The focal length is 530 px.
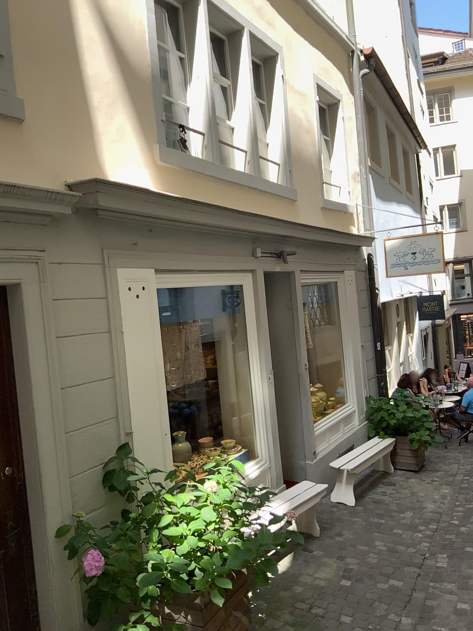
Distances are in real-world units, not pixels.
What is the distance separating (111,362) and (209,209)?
150 centimetres

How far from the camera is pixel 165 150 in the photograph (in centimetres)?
426

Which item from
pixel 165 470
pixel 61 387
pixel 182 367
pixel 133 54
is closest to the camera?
pixel 61 387

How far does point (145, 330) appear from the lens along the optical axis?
12.4 feet

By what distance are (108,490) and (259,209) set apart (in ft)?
9.28

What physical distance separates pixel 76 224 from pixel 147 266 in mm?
722

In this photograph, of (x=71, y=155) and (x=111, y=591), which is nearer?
(x=111, y=591)

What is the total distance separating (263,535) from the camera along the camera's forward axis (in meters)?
2.96

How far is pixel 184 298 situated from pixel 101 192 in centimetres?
139

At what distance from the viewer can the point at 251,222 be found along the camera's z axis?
15.6ft

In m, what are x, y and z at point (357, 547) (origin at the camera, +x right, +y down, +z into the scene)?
(1.08, 2.10, 4.73)

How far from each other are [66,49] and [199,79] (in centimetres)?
160

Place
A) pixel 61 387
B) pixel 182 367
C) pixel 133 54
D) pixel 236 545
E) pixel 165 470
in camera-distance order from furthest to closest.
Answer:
pixel 182 367 > pixel 133 54 > pixel 165 470 > pixel 61 387 > pixel 236 545

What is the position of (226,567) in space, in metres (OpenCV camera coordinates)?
(-0.06, 1.37, 2.85)

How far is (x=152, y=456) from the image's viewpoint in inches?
145

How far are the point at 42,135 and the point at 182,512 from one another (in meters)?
2.34

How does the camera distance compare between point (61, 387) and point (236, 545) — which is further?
point (61, 387)

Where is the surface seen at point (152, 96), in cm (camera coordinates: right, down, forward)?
(-65, -168, 405)

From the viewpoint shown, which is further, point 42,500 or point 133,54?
point 133,54

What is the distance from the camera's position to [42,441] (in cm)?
301

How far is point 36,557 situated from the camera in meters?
3.02

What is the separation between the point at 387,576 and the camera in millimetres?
4184

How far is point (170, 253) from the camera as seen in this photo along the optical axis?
4152mm
